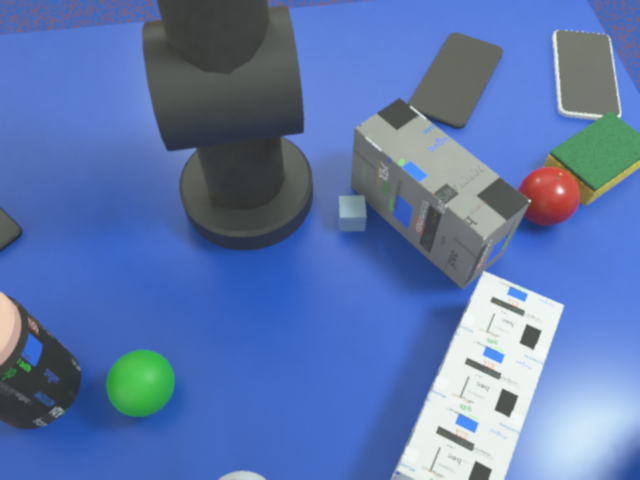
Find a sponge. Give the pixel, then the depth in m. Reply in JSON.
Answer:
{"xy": [598, 156], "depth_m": 0.638}

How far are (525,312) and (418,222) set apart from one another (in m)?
0.135

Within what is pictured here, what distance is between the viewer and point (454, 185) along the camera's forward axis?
0.539m

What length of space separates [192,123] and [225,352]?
21.9 centimetres

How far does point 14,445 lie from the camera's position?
1.707ft

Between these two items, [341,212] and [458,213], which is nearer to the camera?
[458,213]

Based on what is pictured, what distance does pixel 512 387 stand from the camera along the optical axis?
0.474m

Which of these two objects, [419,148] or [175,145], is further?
[419,148]

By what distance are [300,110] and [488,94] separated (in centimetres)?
34.5

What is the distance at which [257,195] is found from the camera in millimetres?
589

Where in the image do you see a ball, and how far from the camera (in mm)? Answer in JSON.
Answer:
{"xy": [140, 383], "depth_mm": 493}

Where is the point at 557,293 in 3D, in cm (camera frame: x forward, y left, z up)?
(59.2, -23.6, -5.3)

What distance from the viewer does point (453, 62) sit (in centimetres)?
74.9

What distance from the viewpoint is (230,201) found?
0.592 metres

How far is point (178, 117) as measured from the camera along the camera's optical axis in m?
0.465

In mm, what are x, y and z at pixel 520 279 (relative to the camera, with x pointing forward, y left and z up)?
(600, -202, -40)

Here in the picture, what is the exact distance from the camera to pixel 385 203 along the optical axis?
616mm

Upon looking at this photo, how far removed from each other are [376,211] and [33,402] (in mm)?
372

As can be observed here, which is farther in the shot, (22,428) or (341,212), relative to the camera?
(341,212)
